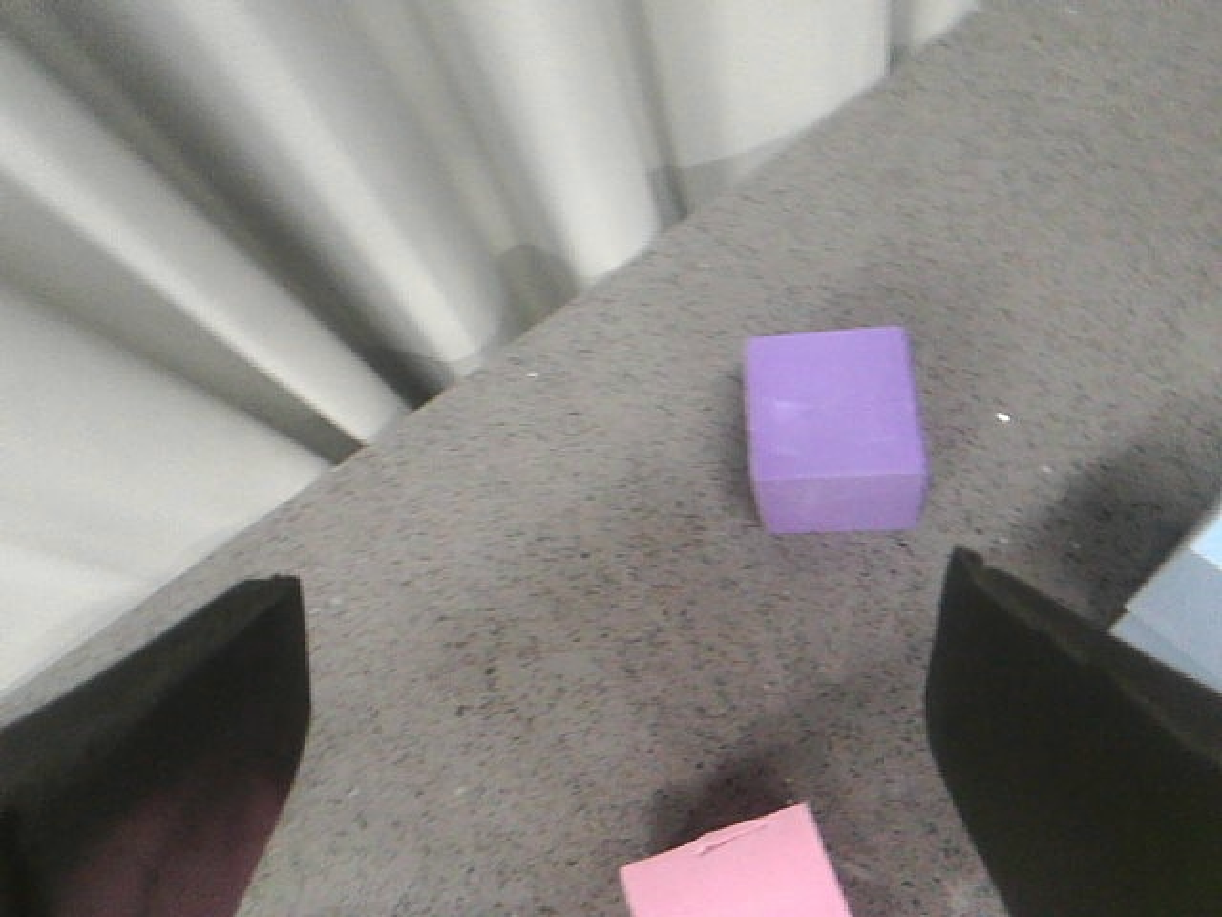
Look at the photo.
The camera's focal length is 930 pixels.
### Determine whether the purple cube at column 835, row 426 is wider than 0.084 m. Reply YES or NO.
NO

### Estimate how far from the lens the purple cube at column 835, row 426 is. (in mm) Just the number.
334

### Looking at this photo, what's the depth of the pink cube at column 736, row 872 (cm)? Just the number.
27.6

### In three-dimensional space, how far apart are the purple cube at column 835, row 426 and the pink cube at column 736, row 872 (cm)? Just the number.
14.8

